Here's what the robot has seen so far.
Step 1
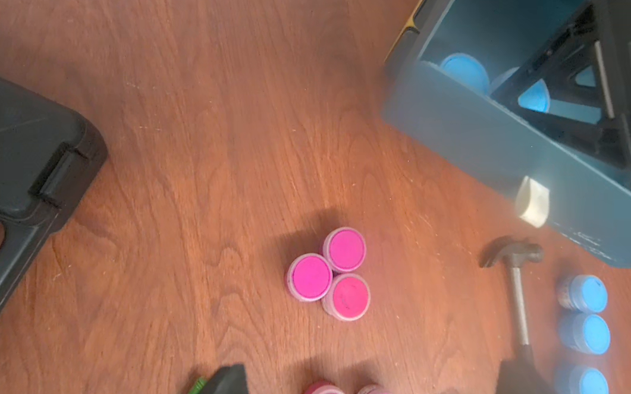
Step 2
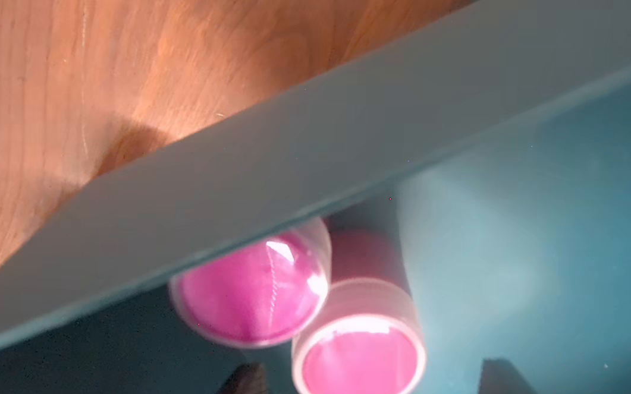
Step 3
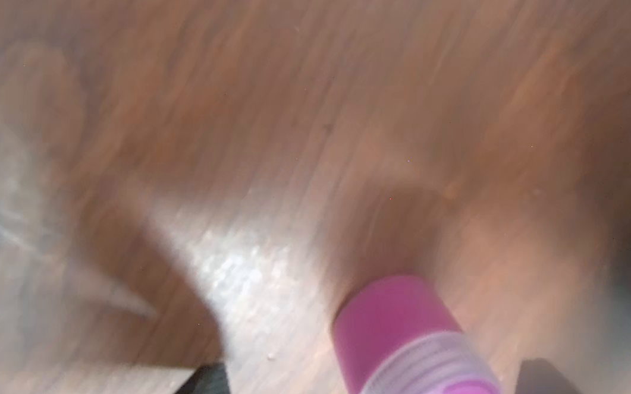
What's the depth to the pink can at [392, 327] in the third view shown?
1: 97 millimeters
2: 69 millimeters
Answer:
1
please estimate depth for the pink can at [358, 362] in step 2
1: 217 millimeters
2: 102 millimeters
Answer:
2
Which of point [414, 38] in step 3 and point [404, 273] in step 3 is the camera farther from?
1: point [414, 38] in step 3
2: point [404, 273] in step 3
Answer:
2
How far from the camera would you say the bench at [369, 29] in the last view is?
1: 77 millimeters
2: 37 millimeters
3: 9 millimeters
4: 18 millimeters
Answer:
1
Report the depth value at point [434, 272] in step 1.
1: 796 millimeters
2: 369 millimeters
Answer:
2
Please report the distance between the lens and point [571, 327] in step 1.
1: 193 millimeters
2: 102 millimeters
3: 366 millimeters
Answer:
3
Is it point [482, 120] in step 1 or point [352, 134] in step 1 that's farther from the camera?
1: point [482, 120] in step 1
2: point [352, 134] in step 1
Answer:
2
